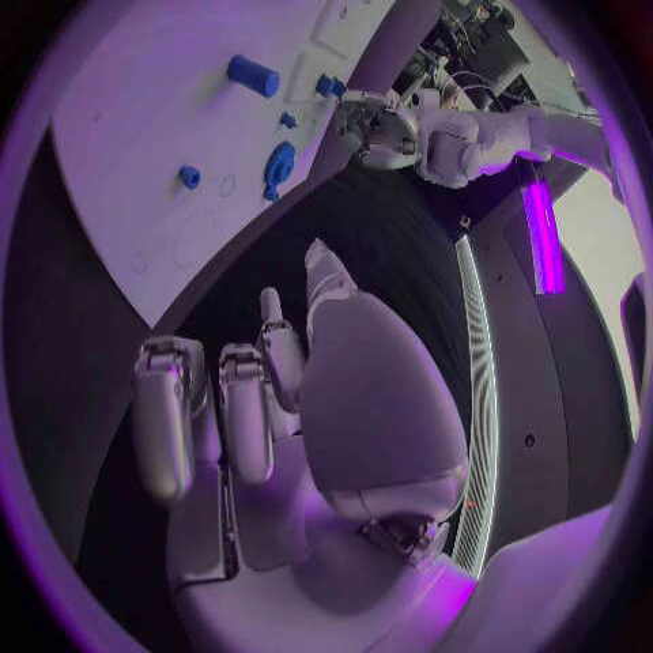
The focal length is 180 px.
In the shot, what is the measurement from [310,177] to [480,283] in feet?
7.803

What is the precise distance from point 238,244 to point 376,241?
114.0 cm

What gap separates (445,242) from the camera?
220.1cm

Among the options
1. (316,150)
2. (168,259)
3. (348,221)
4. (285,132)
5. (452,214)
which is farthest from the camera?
(452,214)

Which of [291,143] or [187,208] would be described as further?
[291,143]

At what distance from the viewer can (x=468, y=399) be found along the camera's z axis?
1.266m

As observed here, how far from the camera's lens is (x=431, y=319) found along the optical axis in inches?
51.01

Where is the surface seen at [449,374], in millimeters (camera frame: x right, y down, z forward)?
(999, 302, 1209)

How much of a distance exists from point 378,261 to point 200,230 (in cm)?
115.6

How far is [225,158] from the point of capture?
0.449 feet

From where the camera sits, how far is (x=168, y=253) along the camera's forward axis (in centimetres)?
13.9

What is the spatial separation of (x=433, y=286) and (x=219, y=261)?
1716 millimetres

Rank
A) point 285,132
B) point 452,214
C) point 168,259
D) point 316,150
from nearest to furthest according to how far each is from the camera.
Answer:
point 168,259 < point 285,132 < point 316,150 < point 452,214

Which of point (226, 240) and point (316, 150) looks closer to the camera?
point (226, 240)

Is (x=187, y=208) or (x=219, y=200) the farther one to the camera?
(x=219, y=200)

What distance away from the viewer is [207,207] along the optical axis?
16.0 centimetres

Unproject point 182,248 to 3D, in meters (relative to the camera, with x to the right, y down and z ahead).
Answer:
(-0.150, -0.068, 0.158)

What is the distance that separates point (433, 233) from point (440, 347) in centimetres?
145.2

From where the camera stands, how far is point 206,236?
188mm

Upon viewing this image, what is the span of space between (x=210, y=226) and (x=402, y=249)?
150.5 cm

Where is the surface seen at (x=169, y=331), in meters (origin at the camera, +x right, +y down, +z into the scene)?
(-0.226, 0.006, 0.217)

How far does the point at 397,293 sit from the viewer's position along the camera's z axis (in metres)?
1.167

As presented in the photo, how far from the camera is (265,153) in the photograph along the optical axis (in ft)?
0.627
